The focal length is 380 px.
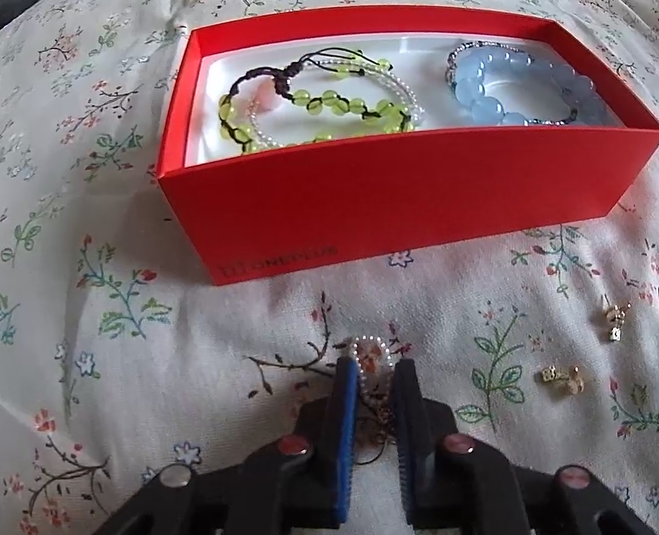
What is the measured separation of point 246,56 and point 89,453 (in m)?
0.162

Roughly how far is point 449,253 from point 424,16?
109 mm

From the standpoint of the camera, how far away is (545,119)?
0.428 feet

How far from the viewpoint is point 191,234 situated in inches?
4.24

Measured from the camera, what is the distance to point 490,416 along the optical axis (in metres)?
0.107

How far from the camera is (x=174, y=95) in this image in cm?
10.5

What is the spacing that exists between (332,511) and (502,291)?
3.77 inches

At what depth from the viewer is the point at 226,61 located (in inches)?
5.50

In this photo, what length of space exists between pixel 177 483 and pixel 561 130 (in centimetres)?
13.6

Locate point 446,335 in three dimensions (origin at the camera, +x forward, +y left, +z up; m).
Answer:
(0.120, -0.038, -0.022)

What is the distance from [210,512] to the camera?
0.064m

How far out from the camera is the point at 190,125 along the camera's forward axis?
0.115 meters

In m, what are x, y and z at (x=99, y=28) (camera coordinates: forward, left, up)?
(0.233, 0.202, 0.200)

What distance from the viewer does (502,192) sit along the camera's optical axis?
11.7 centimetres

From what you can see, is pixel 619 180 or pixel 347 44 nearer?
pixel 619 180

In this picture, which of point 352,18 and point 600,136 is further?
point 352,18

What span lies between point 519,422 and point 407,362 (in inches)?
1.72

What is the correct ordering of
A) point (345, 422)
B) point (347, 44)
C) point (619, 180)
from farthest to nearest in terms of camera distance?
point (347, 44), point (619, 180), point (345, 422)

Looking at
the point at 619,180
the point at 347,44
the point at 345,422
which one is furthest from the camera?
the point at 347,44

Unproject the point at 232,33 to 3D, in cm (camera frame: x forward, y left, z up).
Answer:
(13.6, 4.3, 9.8)

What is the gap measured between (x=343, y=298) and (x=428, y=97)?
0.269 feet

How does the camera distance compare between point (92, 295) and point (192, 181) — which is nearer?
point (192, 181)

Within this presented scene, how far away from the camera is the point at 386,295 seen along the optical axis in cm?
12.8
